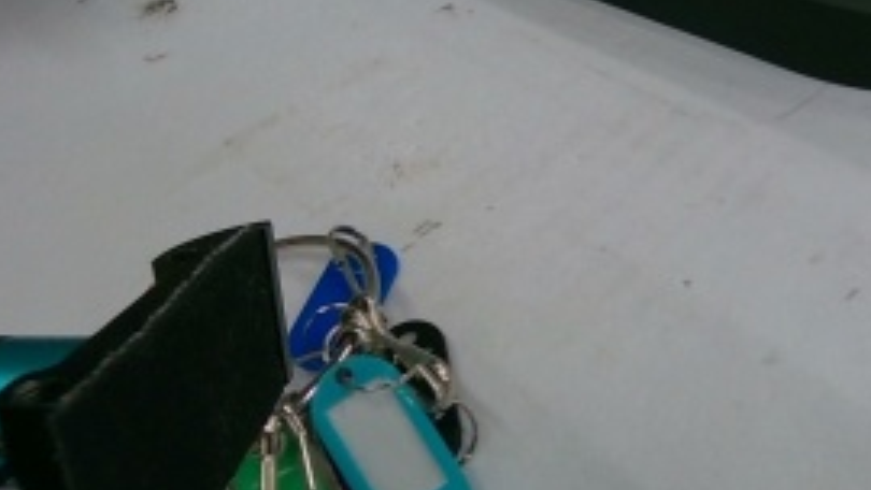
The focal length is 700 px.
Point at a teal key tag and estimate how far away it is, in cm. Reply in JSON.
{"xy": [398, 465], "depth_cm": 15.4}
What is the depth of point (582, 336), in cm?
18.9
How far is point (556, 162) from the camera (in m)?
0.24
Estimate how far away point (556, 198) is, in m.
0.23
